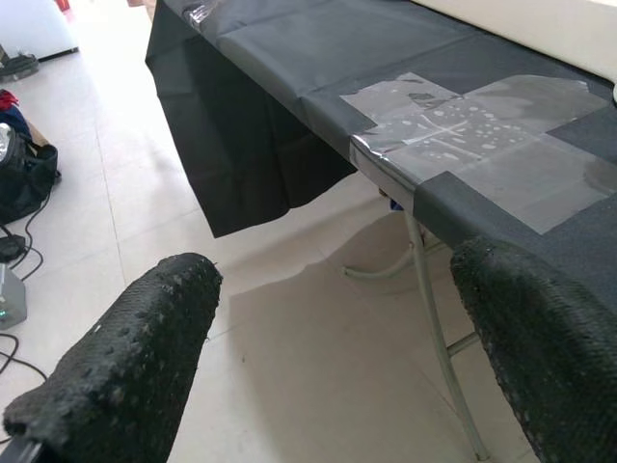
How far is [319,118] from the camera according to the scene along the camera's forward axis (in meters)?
0.25

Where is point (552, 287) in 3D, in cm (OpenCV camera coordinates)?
(4.4, 0.9, 7.0)

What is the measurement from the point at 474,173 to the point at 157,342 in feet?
0.53

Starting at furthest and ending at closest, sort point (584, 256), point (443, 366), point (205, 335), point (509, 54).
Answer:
point (443, 366)
point (509, 54)
point (584, 256)
point (205, 335)

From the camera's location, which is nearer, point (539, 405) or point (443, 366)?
point (539, 405)

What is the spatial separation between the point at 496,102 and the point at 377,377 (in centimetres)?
73.1

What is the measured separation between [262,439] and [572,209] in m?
0.80

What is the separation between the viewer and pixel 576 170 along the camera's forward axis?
0.564 ft

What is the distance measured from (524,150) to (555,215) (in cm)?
4.7

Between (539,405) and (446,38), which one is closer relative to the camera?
(539,405)

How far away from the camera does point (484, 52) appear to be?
10.67 inches

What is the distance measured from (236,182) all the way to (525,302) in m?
0.86

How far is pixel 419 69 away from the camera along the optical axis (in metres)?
0.27

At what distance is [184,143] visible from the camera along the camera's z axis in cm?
82.7

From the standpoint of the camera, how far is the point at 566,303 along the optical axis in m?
0.07

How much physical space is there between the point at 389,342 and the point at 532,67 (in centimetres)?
73.9

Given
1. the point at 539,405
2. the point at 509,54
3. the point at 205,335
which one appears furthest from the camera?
the point at 509,54

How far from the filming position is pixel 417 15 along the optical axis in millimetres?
342

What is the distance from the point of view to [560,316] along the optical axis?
6.5 centimetres

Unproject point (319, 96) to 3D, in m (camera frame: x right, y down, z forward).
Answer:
(0.005, -0.098, 0.265)

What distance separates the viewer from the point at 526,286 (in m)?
0.07

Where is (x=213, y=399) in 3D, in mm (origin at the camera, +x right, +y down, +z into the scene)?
(-220, 361, 868)

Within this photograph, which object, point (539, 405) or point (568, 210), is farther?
point (568, 210)
